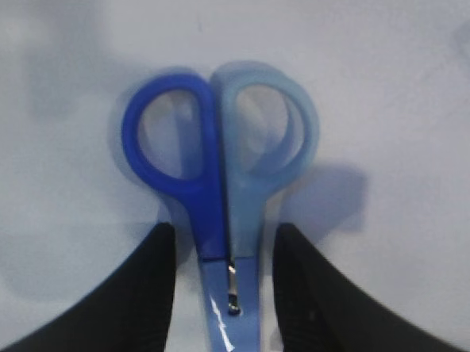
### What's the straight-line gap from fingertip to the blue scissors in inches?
about 0.9 in

